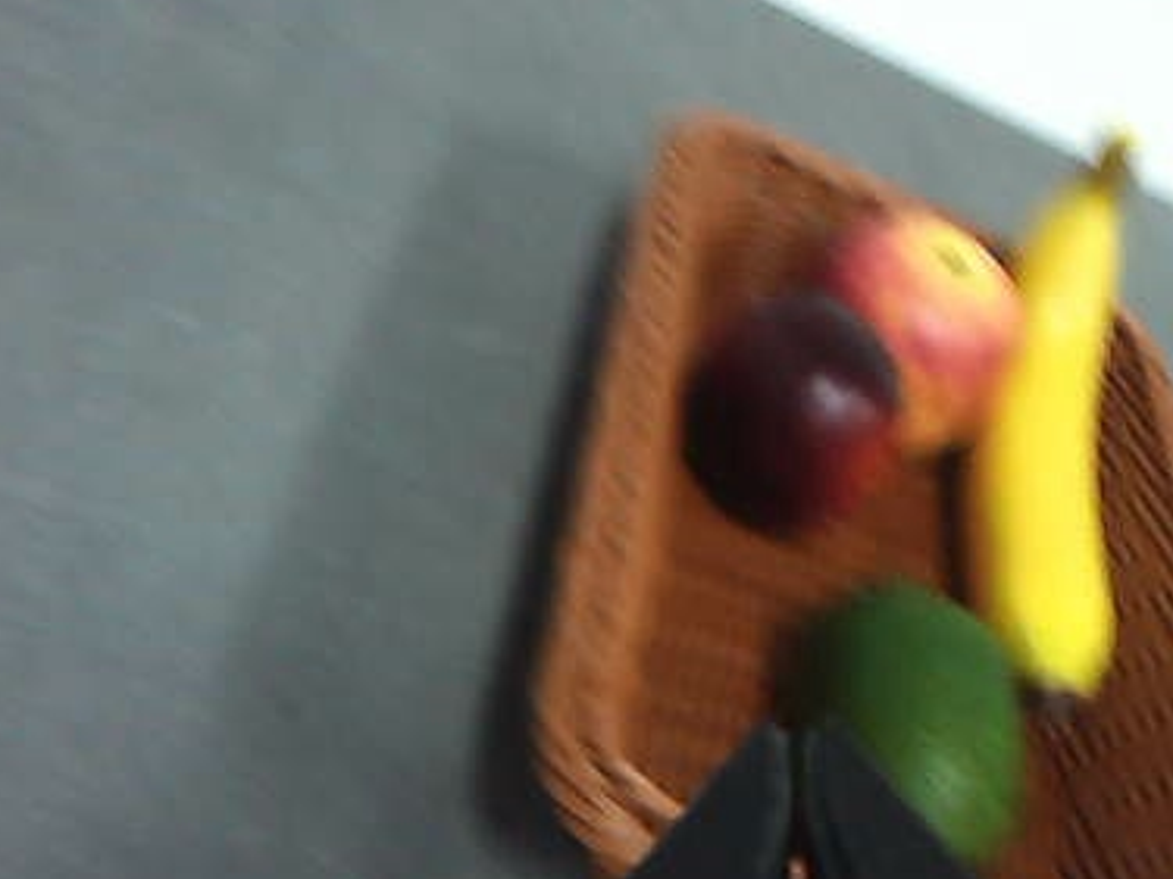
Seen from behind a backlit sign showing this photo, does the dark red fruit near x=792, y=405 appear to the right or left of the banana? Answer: right
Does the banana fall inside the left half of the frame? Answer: no
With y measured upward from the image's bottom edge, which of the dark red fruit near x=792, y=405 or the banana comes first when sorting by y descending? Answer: the dark red fruit
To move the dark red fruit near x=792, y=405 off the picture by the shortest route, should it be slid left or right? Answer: right
